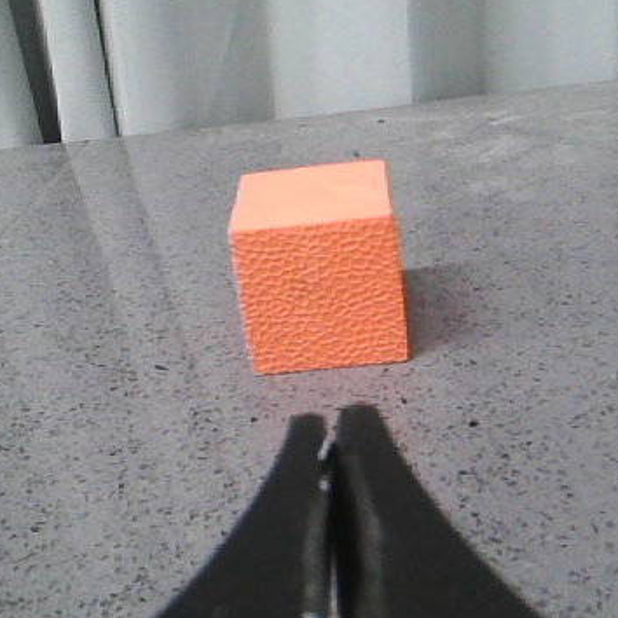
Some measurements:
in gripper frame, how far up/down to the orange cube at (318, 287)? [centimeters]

down: 5.3 centimeters

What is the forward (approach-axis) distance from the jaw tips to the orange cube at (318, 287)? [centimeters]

18.5 centimeters

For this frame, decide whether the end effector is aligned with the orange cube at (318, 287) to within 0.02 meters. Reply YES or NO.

NO

